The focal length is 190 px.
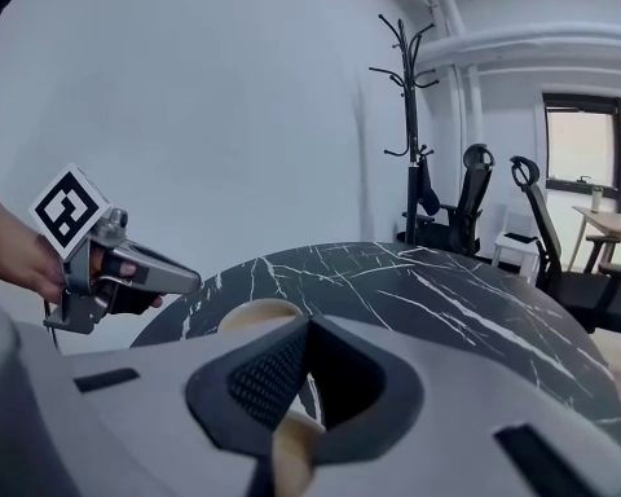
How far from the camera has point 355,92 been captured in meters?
0.896

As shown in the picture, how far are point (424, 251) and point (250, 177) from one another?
67.0cm

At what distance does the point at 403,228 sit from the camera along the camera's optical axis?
5.110ft

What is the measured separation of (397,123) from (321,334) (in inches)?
63.21

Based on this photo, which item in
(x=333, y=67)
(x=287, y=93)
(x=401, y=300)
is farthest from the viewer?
(x=333, y=67)

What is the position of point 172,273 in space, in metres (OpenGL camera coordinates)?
(-0.148, -0.030, -0.186)

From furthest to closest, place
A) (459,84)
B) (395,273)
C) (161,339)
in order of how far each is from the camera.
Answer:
1. (459,84)
2. (395,273)
3. (161,339)

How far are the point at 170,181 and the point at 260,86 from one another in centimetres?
51.5

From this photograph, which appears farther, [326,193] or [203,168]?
[326,193]

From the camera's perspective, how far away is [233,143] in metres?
0.628

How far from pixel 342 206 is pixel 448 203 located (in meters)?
1.336

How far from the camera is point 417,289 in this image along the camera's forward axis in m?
0.378

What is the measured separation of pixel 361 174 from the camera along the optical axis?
1.082 meters

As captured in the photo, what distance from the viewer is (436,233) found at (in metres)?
1.327

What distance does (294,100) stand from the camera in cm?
71.2

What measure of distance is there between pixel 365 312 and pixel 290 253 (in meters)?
0.335

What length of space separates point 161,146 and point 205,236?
0.346 metres

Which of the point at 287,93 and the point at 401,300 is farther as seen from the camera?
the point at 287,93

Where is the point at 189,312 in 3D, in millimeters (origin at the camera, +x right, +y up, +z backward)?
(-234, -130, -343)

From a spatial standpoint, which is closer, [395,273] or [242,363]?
[242,363]

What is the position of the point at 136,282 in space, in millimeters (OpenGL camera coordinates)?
(-175, -40, -160)

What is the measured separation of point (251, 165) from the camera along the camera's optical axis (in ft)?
2.282

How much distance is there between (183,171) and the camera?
0.556 metres
